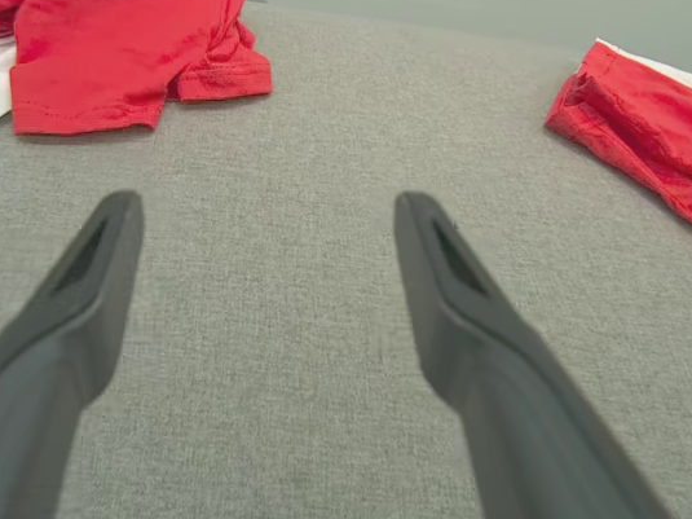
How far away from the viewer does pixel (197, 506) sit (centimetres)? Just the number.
20.5
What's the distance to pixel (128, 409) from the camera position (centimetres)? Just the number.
21.4
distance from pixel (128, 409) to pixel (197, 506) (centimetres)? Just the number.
3.9
